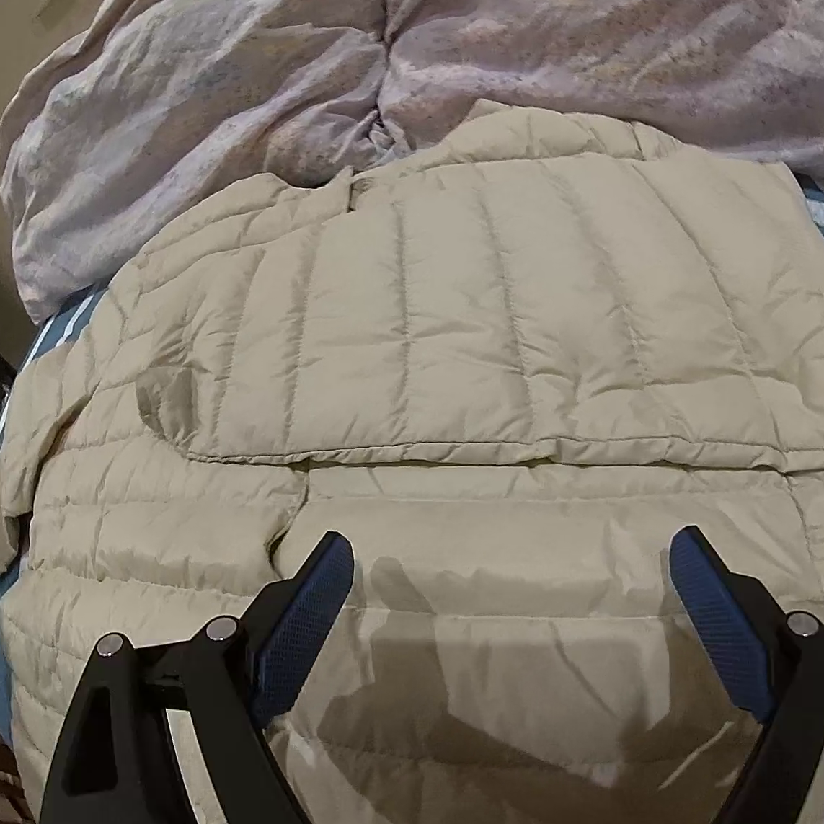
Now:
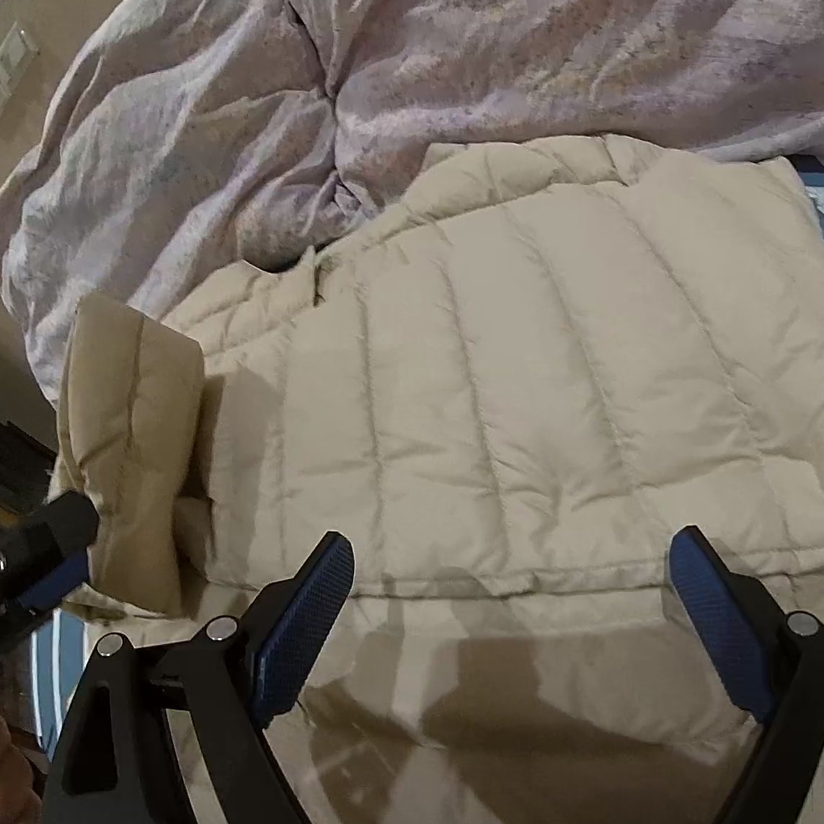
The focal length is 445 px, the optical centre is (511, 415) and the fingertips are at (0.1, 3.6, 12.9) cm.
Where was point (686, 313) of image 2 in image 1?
[696, 256]
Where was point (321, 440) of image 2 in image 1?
[347, 316]
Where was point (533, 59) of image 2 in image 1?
[587, 45]
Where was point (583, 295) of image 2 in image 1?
[610, 230]
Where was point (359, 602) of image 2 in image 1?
[373, 471]
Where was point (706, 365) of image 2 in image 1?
[711, 296]
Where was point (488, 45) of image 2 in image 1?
[552, 24]
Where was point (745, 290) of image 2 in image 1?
[746, 246]
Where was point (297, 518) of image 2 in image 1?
[311, 384]
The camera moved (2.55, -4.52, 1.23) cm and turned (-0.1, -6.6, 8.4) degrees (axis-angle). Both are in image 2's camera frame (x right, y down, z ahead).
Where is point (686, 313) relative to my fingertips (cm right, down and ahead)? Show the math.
Match in image 1: (696, 256)
Lens distortion: too large to triangulate
Depth by eye: about 15.1 cm
Right of the camera: about 6.4 cm
Down from the camera: about -3.7 cm
From the fingertips = (right, down, depth) - fingertips = (6.4, -3.7, 15.1) - (0.1, 3.6, 12.9) = (6.3, -7.3, 2.2) cm
Is that point where the fingertips would close? no
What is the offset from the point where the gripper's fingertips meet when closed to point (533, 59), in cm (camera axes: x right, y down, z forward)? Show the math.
Match in image 1: (587, 45)
Lens distortion: significant, but it mostly cancels in the depth
Corrected for the turn = (587, 45) rotated by (0.1, 6.6, -8.4) degrees = (584, 25)
Shift in x = 584 - 533 = 51 px
Pixels from centre = 584 - 511 = 73 px
Depth = (focal length * move right - pixels from centre * move ahead) / shift = (445 * 2.55 - 73 * 1.23) / 51 = (1134.75 - 89.79) / 51 = 1044.96 / 51 = 20.5 cm
Right of the camera: about 1.3 cm
Down from the camera: about -21.5 cm
From the fingertips = (right, down, depth) - fingertips = (1.3, -21.5, 20.5) - (0.1, 3.6, 12.9) = (1.2, -25.1, 7.6) cm
Is that point where the fingertips would close? no
